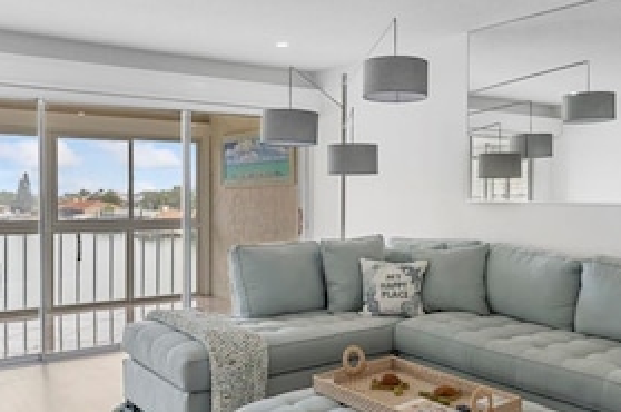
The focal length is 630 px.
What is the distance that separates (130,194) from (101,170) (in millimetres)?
395

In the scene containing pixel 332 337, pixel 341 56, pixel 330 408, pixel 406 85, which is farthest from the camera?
pixel 341 56

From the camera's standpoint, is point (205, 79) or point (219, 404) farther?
point (205, 79)

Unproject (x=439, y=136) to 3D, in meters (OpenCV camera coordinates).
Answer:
(1.07, -0.57, 5.18)

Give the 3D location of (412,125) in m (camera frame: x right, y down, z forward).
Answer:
(0.89, -0.70, 5.46)

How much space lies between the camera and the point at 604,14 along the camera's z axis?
381 cm

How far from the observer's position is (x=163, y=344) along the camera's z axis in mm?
3412

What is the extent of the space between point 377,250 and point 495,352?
147 cm

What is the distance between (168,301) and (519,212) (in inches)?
158

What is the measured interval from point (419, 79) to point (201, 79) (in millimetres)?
2970

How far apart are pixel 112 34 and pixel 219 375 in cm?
295

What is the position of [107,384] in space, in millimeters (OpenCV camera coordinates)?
(-1366, 1206, 4359)

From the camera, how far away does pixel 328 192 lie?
6379mm

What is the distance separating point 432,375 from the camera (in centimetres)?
285

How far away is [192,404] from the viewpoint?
3186 millimetres

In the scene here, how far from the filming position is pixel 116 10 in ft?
13.9

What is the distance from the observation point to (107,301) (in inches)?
263

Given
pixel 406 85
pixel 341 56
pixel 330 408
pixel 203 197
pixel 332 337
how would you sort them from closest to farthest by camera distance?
pixel 330 408 < pixel 406 85 < pixel 332 337 < pixel 341 56 < pixel 203 197

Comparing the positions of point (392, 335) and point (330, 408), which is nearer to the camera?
point (330, 408)

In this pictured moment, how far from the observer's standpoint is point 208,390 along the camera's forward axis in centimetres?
322

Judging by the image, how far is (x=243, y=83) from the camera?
232 inches

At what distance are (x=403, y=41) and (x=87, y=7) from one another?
2.36 meters

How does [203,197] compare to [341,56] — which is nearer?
[341,56]
